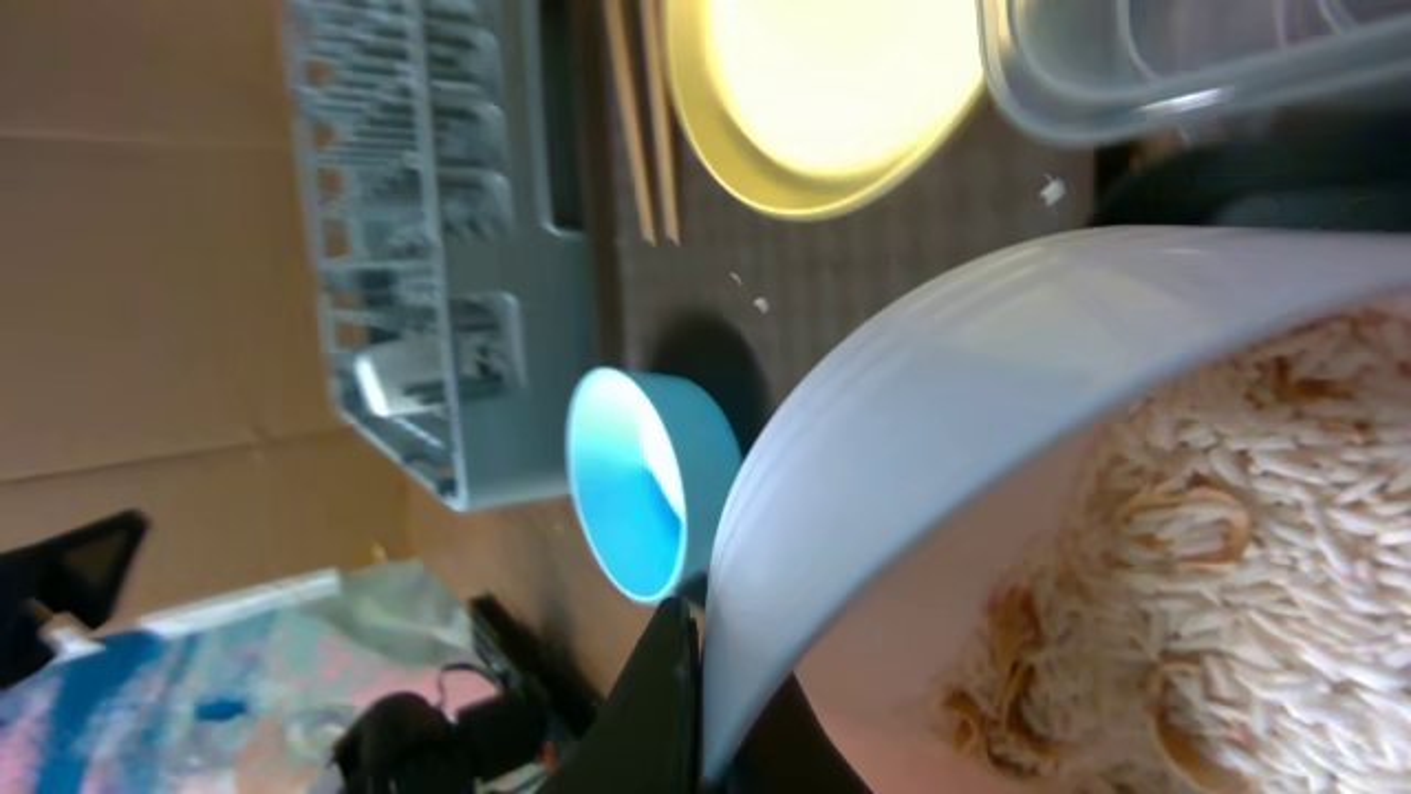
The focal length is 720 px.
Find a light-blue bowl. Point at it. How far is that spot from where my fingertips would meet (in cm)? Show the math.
Where the fingertips would meet: pixel (697, 656), depth ≈ 9.5 cm
Light-blue bowl: pixel (629, 517), depth ≈ 41.1 cm
Ahead = object depth - fingertip depth = 41.1 - 9.5 = 31.6 cm
Right of the fingertips ≈ -4.0 cm
Down from the fingertips ≈ 3.6 cm
Distance = √(ahead² + right² + down²) = √(31.6² + (-4.0)² + 3.6²) = 32.1 cm
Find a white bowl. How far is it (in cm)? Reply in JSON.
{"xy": [898, 488], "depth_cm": 6.6}
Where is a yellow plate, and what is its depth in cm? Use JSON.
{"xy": [825, 87], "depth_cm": 27.1}
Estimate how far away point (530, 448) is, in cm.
44.2
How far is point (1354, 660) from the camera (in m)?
0.10
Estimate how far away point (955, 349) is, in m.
0.08
